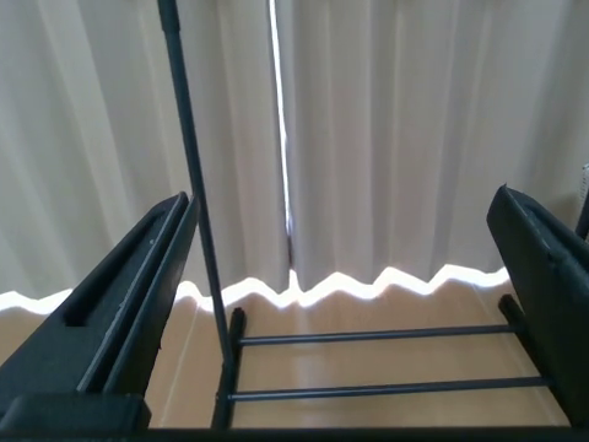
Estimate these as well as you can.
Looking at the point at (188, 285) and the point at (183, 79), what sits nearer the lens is the point at (183, 79).
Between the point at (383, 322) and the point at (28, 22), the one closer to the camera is the point at (28, 22).
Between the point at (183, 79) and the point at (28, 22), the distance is 497 mm.
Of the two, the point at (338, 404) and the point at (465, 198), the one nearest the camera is the point at (338, 404).
